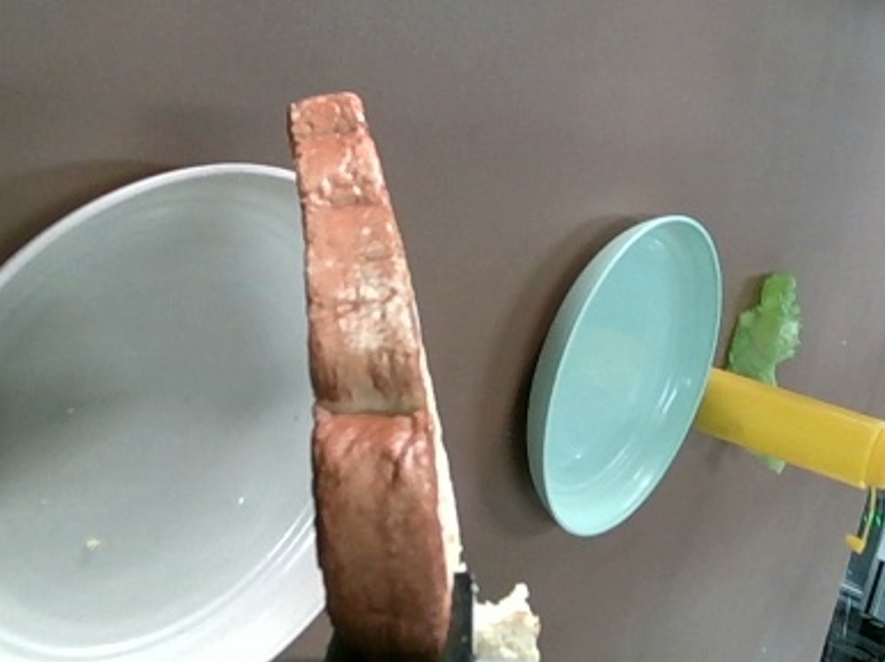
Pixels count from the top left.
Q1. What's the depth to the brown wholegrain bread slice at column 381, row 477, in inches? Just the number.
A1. 5.0

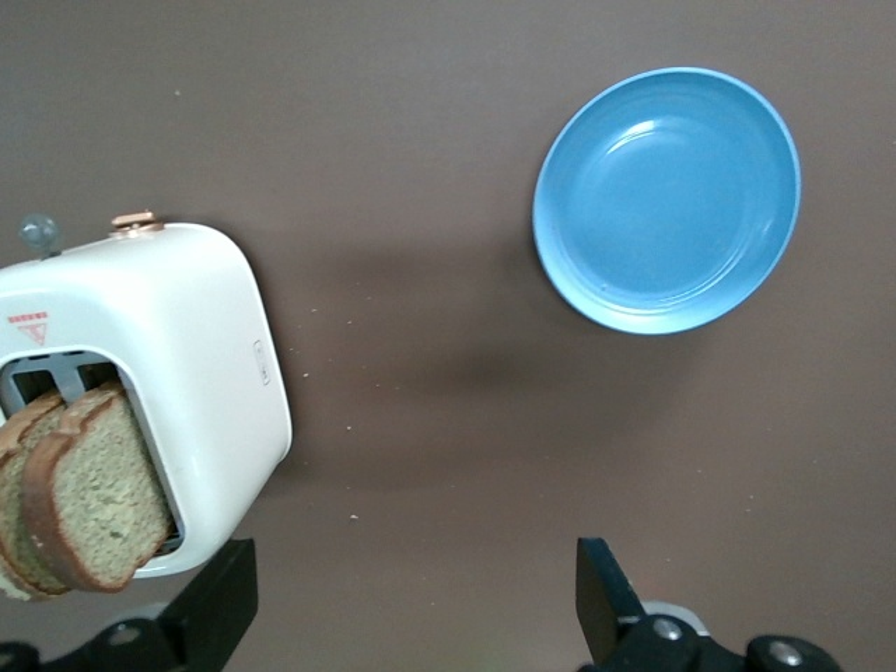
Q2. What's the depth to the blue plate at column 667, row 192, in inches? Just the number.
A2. 16.7

